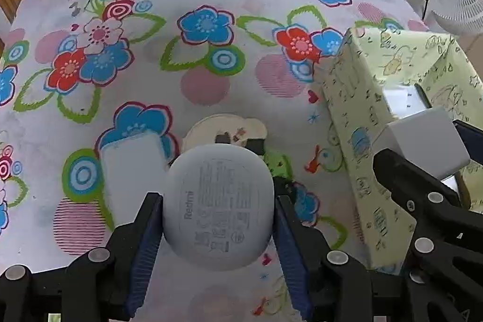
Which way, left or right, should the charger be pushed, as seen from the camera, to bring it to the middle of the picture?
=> left
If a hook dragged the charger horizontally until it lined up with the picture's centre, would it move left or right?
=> left
